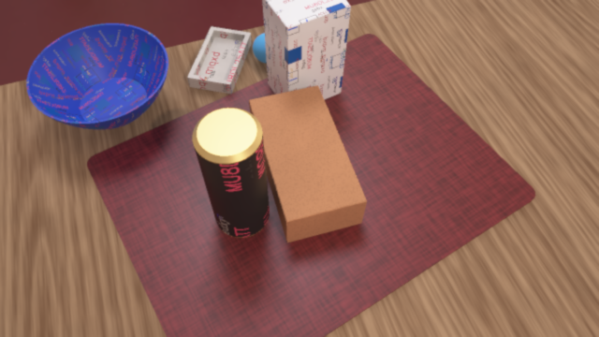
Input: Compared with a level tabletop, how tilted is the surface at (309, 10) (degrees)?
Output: 0 deg
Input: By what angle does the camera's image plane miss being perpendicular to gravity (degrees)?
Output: 33 deg
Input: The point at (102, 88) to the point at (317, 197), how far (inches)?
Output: 11.5 inches
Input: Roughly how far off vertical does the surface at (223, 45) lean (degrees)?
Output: 90 deg
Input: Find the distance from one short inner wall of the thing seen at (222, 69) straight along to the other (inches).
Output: 3.0 inches
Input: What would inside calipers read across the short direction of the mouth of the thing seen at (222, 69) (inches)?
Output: 1.6 inches
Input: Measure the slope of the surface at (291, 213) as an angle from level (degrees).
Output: 1 deg
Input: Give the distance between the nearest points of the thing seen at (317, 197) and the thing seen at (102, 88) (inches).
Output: 3.5 inches
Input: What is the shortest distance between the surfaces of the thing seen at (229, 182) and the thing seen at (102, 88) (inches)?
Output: 4.2 inches
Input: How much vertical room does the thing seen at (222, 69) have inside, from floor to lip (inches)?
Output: 0.4 inches
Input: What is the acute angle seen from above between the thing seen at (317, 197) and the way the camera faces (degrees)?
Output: 17 deg
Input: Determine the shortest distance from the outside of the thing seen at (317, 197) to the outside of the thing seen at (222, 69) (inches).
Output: 2.1 inches
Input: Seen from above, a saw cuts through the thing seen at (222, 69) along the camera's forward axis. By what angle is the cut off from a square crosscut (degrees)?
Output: 78 deg
